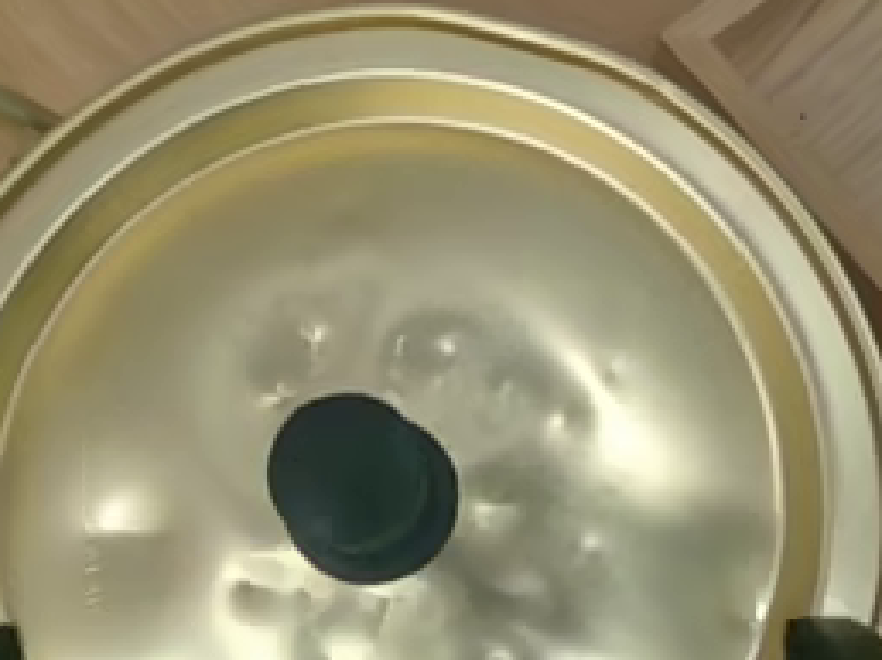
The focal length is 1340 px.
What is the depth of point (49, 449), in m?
0.223
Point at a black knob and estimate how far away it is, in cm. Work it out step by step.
Position in the image: (360, 480)
Edges: (308, 560), (409, 422)
Size in pixels = sqrt((409 - 308)^2 + (560 - 422)^2) = 171 px
Real size: about 2.4 cm
Distance = focal length * real size / size in pixels = 1340 * 2.4 / 171 = 18.8 cm
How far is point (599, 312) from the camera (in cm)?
22.4
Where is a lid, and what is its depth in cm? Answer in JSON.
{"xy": [422, 569], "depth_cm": 21.0}
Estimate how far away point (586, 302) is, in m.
0.224
